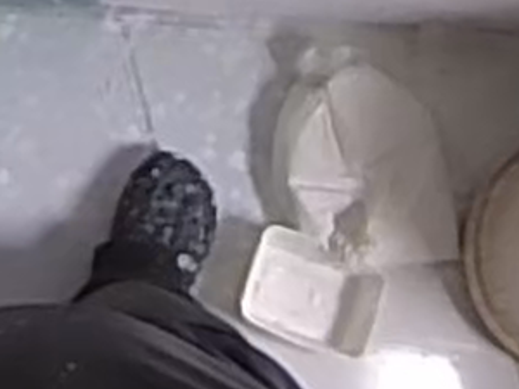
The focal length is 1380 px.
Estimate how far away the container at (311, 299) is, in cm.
174.2
